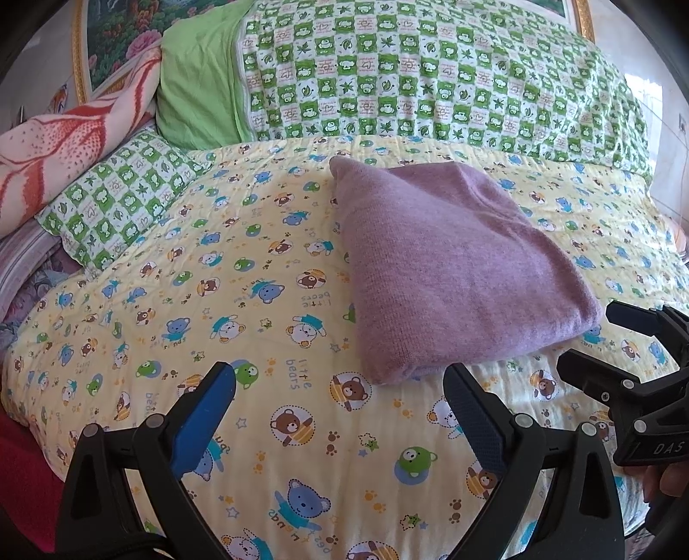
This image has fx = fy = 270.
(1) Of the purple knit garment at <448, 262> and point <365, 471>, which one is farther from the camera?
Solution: the purple knit garment at <448, 262>
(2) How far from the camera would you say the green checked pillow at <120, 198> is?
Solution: ~387 mm
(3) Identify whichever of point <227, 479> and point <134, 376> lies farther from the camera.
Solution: point <134, 376>
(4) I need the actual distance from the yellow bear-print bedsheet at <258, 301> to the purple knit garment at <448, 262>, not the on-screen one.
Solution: ~204 mm
